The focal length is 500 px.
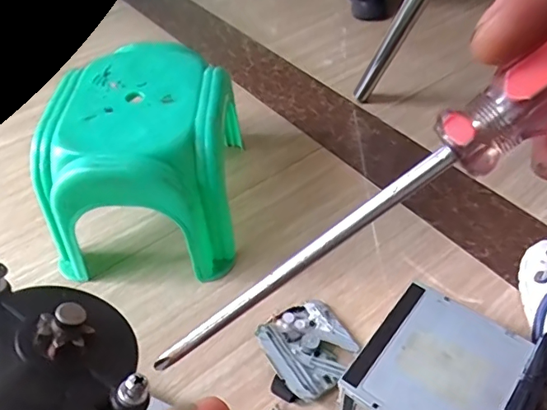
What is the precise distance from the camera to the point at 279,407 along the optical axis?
0.63 meters

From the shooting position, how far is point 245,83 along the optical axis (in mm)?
1061

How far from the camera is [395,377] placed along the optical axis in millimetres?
548

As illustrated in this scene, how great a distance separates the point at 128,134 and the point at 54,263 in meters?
0.27

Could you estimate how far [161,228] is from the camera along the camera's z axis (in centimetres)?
82.9

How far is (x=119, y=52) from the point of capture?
766mm

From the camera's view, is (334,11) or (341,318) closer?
(341,318)

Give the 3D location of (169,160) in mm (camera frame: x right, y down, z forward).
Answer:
(-133, -56, 636)

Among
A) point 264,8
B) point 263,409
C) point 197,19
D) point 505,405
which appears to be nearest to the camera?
point 505,405

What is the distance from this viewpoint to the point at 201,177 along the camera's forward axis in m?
0.67

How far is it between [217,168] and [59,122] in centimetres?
22.2

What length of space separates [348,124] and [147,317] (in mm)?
516

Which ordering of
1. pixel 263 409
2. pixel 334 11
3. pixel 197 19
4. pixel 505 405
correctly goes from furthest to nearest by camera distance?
pixel 334 11
pixel 197 19
pixel 263 409
pixel 505 405

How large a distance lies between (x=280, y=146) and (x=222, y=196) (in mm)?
258

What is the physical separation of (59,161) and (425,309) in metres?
0.50

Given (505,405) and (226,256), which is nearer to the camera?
(505,405)

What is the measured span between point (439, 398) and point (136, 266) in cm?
47.9

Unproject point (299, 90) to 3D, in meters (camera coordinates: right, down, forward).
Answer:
(0.054, -0.236, 1.030)

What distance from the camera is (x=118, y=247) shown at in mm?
808

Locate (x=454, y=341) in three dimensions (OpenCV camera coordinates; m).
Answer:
(0.208, 0.157, 0.574)

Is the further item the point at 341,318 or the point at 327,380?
the point at 341,318

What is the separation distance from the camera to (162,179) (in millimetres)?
624

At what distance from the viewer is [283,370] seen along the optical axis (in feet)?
2.11
